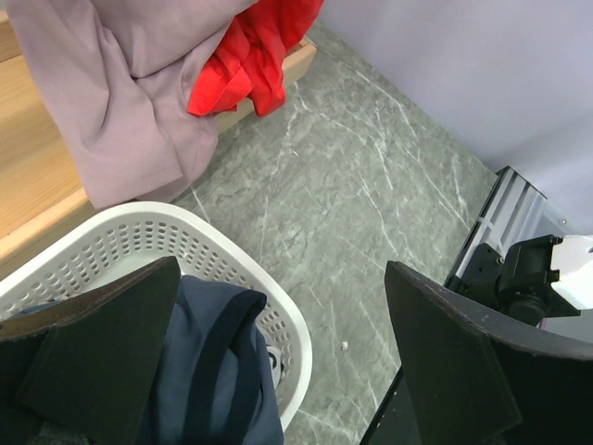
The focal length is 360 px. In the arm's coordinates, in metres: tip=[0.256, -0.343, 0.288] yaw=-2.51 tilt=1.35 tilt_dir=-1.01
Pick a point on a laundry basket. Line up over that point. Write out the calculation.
Laundry basket: pixel (139, 232)
Going straight down, the gripper lands at: (227, 327)
Error right in the picture ≈ -0.084 m
Error up in the picture ≈ 0.096 m
Picture right, in the arm's axes = (cos(yaw), sin(yaw)) = (cos(-2.51), sin(-2.51)) = (-0.807, -0.590)
Picture up, in the arm's axes = (-sin(yaw), cos(yaw)) = (0.590, -0.807)
Move = error right * picture right + error up * picture up = -0.084 * (-0.807, -0.590) + 0.096 * (0.590, -0.807) = (0.124, -0.028) m
Goal = tip + move = (0.256, -0.343) + (0.124, -0.028) = (0.380, -0.371) m
Distance to move = sqrt(0.124^2 + (-0.028)^2) = 0.127 m
Lined up before the move (within 0.02 m)? 0.127 >= 0.02, so no
